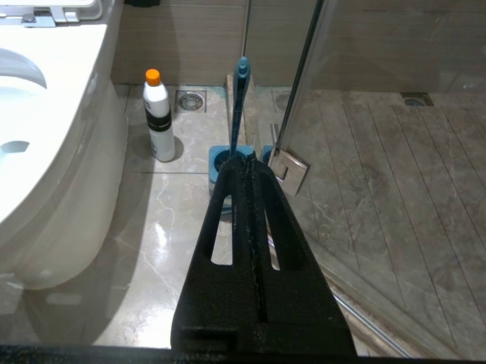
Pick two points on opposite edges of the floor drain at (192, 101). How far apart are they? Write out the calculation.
Physical size ≈ 9.1 cm
Opposite edges: (177, 101), (204, 101)
Size in pixels = 204 - 177 = 27 px
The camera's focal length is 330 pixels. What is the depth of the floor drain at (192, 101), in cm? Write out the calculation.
Depth = focal length · physical size / size in pixels = 330 · 9.1 / 27 = 111.2 cm
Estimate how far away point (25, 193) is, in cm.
41.1
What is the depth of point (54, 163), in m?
0.450
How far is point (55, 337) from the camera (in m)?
0.695
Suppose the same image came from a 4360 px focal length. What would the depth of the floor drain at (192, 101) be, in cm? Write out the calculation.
Depth = focal length · physical size / size in pixels = 4360 · 9.1 / 27 = 1469.5 cm
